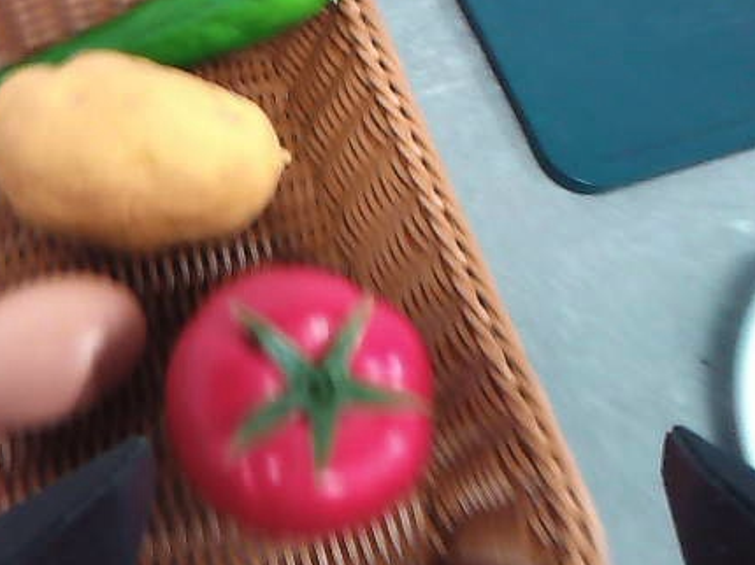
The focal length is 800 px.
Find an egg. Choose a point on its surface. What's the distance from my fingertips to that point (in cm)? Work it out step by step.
Where the fingertips would meet: at (418, 453), depth ~ 12.3 cm
Egg: at (44, 346), depth ~ 24.4 cm
Forward = object depth - fingertip depth = 24.4 - 12.3 = 12.1 cm
Right of the fingertips ~ -11.3 cm
Down from the fingertips ~ -0.4 cm
Total distance = sqrt(forward**2 + right**2 + down**2) = sqrt(12.1**2 + (-11.3)**2 + (-0.4)**2) = 16.6 cm
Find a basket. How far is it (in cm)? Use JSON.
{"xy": [417, 176], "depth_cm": 27.1}
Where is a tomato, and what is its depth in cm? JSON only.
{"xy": [297, 395], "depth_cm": 21.8}
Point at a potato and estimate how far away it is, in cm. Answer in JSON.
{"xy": [132, 151], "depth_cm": 25.3}
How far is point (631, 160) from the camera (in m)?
0.356
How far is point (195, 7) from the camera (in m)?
0.293
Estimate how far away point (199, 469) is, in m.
0.220
